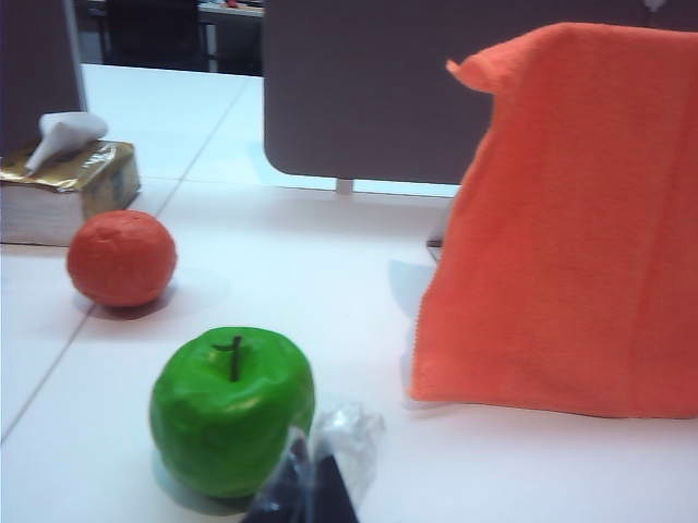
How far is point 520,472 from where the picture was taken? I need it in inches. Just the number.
11.0
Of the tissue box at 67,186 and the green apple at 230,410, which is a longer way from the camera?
tissue box
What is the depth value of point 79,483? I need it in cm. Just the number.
25.0
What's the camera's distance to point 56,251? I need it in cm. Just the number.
44.4
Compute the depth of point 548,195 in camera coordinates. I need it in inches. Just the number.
11.8
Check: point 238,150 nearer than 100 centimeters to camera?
Yes
